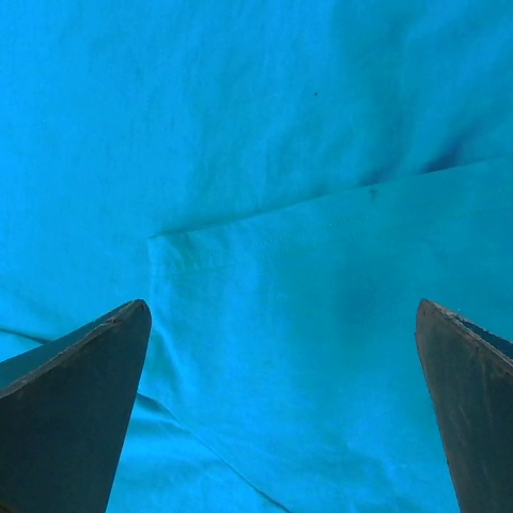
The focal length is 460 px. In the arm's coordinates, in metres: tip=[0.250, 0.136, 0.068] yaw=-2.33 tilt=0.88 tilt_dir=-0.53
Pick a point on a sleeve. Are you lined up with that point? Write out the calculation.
Sleeve: pixel (347, 310)
Going straight down, the gripper lands at: (319, 292)
Gap right in the picture ≈ 0.013 m
Gap up in the picture ≈ -0.007 m
Picture right, in the arm's axes = (cos(yaw), sin(yaw)) = (cos(-2.33), sin(-2.33)) = (-0.688, -0.725)
Picture up, in the arm's axes = (-sin(yaw), cos(yaw)) = (0.725, -0.688)
Move = gap right × picture right + gap up × picture up = 0.013 × (-0.688, -0.725) + (-0.007) × (0.725, -0.688) = (-0.014, -0.005) m
New position = tip + move = (0.250, 0.136) + (-0.014, -0.005) = (0.236, 0.131) m
Distance to move = √((-0.014)² + (-0.005)²) = 0.015 m
Lined up (within 0.02 m)? 0.015 < 0.02, so yes
